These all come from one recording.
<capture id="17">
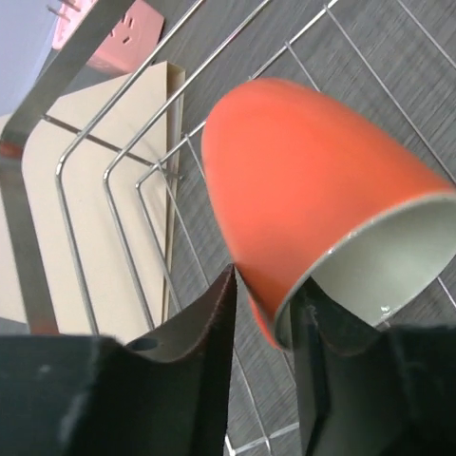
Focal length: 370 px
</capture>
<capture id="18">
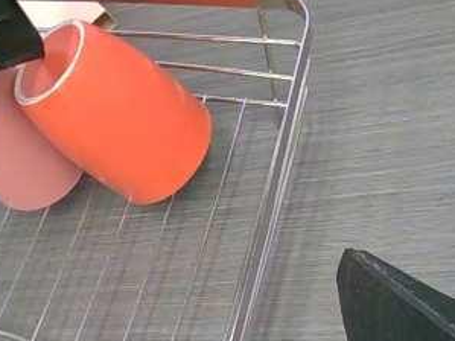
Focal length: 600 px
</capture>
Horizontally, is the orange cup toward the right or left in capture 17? Right
